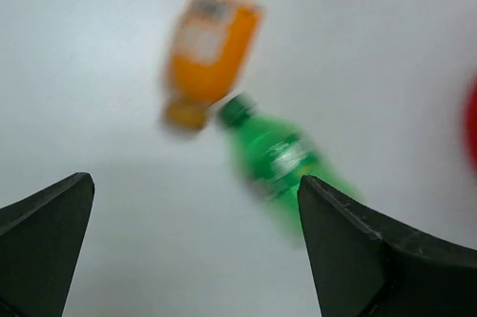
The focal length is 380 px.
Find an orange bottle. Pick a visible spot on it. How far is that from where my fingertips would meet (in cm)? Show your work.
Where the fingertips would meet: at (193, 182), depth ≈ 14.9 cm
Orange bottle: at (219, 20), depth ≈ 30.2 cm
Ahead = object depth - fingertip depth = 30.2 - 14.9 = 15.3 cm
Right of the fingertips ≈ 1.5 cm
Down from the fingertips ≈ -11.4 cm
Distance = sqrt(ahead^2 + right^2 + down^2) = sqrt(15.3^2 + 1.5^2 + (-11.4)^2) = 19.1 cm
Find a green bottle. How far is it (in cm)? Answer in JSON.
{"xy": [273, 151], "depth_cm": 33.5}
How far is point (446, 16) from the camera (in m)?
0.434
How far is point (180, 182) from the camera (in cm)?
36.2
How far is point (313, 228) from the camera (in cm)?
12.9
